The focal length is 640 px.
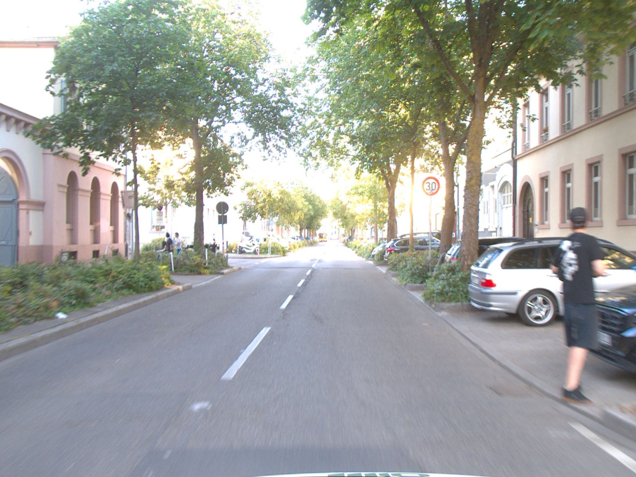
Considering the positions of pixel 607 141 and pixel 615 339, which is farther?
pixel 607 141

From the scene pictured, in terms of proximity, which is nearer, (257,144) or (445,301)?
(445,301)

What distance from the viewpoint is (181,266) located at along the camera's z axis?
25.5m

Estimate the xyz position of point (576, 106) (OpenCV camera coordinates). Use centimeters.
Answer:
(938, -455, 2284)

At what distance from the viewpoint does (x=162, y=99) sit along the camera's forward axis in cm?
1643

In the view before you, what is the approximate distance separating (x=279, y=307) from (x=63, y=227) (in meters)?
16.2

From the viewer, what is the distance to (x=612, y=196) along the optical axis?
20.0 metres

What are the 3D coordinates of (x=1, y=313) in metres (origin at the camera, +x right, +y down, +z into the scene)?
(-4.82, 1.10, 10.01)

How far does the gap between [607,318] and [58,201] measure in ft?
79.6

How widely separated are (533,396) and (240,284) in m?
15.9

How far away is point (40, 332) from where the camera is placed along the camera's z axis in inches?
403

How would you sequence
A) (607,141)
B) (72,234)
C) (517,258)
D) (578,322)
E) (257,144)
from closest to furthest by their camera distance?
(578,322) → (517,258) → (607,141) → (72,234) → (257,144)

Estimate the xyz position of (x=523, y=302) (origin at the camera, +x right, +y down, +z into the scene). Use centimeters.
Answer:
(357, 106, 1101)

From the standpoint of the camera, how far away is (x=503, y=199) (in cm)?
3411

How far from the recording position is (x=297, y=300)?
15842 mm

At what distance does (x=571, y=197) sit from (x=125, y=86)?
53.6 ft

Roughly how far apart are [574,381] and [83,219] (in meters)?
26.7

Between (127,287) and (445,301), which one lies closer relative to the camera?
(445,301)

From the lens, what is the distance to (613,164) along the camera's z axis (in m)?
20.0

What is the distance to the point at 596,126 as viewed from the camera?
835 inches

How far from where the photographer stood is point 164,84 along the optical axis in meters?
16.7

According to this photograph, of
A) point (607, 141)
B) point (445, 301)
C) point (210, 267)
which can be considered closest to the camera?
point (445, 301)

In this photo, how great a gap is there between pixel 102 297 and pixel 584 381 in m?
10.7
